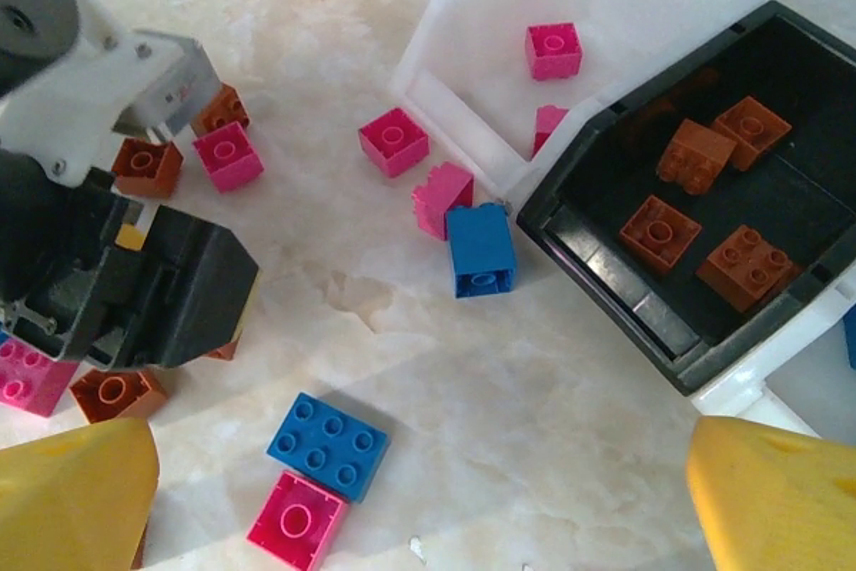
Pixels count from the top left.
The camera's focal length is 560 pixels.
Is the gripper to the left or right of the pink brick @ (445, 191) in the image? Left.
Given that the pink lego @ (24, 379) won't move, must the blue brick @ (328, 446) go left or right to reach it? Left.
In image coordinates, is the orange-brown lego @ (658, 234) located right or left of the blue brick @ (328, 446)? Right.
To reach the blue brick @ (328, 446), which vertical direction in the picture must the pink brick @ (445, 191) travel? Down.
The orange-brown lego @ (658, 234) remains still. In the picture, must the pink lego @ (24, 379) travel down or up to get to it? Up.
